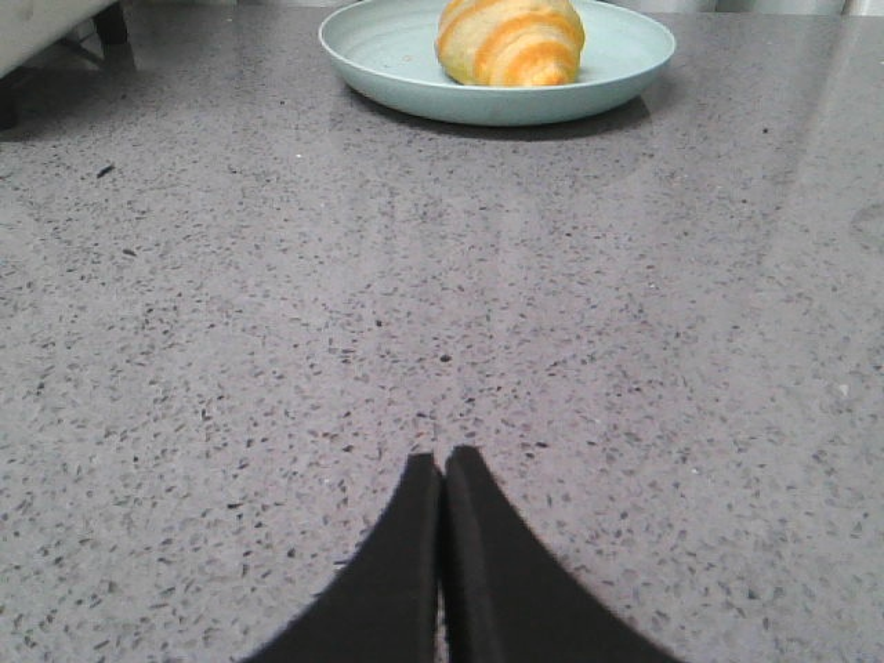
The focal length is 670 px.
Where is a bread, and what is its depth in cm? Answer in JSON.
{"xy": [510, 39], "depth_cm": 35.0}
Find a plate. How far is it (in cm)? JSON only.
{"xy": [388, 57], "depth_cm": 43.2}
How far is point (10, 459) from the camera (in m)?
0.172
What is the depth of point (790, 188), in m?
0.302
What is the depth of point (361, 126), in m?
0.351
